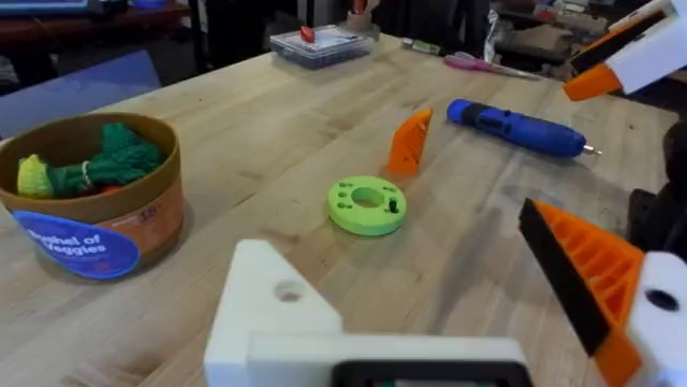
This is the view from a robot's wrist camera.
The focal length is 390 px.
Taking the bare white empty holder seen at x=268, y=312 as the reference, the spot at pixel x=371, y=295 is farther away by 0.26 metres.
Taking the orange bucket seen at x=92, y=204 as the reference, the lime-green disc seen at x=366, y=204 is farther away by 0.17 metres.
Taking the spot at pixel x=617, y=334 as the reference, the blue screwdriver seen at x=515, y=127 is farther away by 0.49 metres.
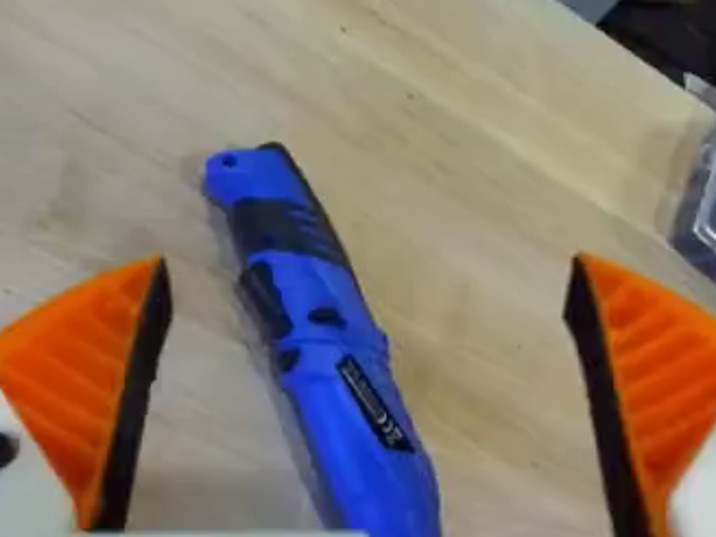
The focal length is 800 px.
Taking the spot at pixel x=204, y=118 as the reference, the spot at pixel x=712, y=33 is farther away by 1.63 metres.
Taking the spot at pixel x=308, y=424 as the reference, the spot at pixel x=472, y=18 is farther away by 0.15 metres.
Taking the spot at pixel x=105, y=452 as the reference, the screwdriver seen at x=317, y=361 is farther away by 0.22 metres.
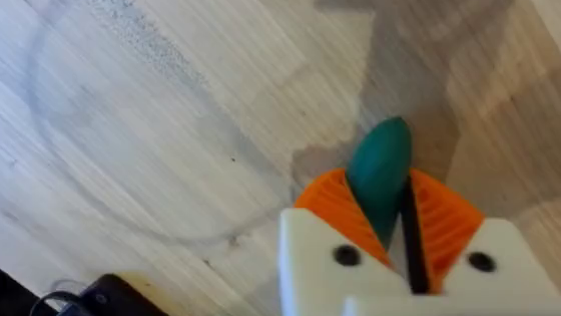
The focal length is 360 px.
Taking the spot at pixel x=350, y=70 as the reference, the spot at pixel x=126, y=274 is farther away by 0.07 metres.
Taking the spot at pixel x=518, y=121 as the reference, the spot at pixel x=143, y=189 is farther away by 0.04 metres.
